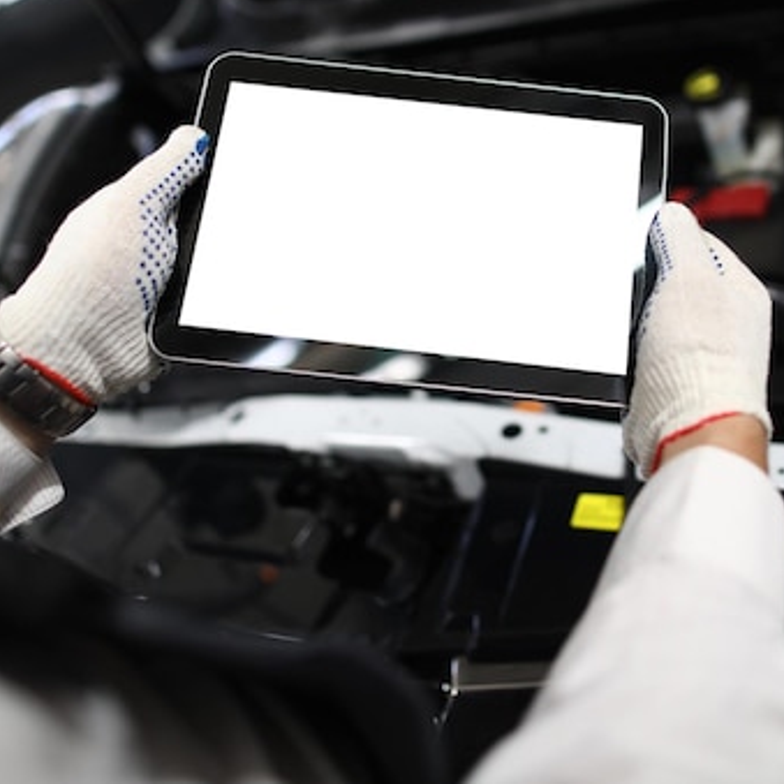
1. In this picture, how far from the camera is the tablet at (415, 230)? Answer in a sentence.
The depth of the tablet at (415, 230) is 0.83 meters.
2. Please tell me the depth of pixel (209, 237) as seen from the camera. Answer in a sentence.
Seen from the camera, pixel (209, 237) lies at a depth of 0.83 meters.
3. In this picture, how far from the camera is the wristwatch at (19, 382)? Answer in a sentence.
Looking through the camera, the wristwatch at (19, 382) is about 0.81 meters away.
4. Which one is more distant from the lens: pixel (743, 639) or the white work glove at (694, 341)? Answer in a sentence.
Between pixel (743, 639) and the white work glove at (694, 341), the more distant from the lens is the white work glove at (694, 341).
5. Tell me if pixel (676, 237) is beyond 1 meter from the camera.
Nope.
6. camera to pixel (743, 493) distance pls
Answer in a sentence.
Seen from the camera, pixel (743, 493) lies at a depth of 0.70 meters.
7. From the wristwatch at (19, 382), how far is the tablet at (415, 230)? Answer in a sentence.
A string stretched from the wristwatch at (19, 382) to the tablet at (415, 230) would measure 0.23 meters.
